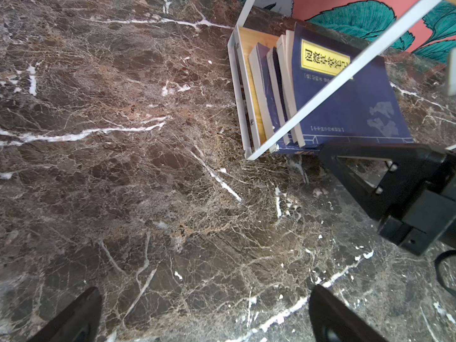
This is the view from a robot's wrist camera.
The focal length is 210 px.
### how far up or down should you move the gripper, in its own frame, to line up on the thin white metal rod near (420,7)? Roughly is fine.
up by 11 centimetres

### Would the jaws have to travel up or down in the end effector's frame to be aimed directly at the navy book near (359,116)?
up

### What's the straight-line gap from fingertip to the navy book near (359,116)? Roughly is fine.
approximately 29 centimetres

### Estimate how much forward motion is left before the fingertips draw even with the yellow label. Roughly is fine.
approximately 23 centimetres

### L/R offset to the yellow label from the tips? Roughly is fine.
right by 15 centimetres

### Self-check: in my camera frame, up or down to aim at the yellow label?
up

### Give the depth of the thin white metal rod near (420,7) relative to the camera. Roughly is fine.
approximately 12 centimetres

